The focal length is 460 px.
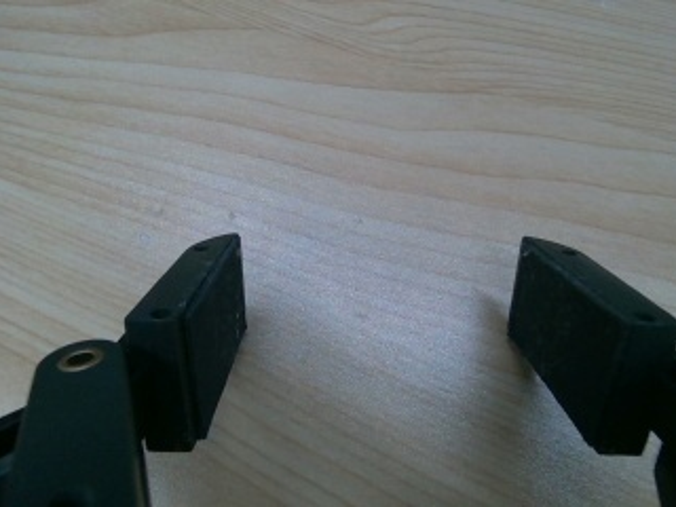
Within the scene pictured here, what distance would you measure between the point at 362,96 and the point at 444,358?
0.272 feet

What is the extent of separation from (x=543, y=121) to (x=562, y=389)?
9.0 cm

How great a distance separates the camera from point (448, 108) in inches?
5.45

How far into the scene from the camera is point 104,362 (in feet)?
0.201

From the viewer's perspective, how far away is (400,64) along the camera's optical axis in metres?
0.148

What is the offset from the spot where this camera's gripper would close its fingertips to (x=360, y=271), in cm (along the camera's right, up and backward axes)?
(-0.4, 0.2, 0.0)

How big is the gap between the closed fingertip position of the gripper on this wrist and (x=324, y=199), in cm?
2.7

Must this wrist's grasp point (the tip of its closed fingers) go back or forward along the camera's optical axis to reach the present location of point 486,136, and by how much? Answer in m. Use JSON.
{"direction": "forward", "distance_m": 0.021}

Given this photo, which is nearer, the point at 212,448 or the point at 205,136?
the point at 212,448

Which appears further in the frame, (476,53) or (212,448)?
(476,53)

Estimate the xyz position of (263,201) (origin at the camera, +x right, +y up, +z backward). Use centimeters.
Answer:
(-2.0, 1.4, -12.2)

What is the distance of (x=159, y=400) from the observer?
66mm

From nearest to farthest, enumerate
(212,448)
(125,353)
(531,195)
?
(125,353) → (212,448) → (531,195)

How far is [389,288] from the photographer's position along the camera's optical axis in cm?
11.0

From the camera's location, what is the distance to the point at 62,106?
13.9 centimetres

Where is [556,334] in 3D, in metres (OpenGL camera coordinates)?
(0.037, -0.014, -0.077)

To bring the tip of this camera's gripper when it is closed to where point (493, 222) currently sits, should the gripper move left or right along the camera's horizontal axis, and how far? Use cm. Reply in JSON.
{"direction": "right", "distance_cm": 3.1}

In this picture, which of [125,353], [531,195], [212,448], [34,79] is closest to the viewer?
[125,353]

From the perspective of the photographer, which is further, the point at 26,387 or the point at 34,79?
the point at 34,79

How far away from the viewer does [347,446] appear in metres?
0.094

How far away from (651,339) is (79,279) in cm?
11.7

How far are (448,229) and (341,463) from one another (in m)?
0.062

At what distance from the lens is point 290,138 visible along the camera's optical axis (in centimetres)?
13.3

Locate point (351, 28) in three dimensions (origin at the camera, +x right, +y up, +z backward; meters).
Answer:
(0.005, 0.077, -0.157)

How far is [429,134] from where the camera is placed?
0.133m

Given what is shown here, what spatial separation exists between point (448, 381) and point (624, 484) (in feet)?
0.126

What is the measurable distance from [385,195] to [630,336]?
0.072m
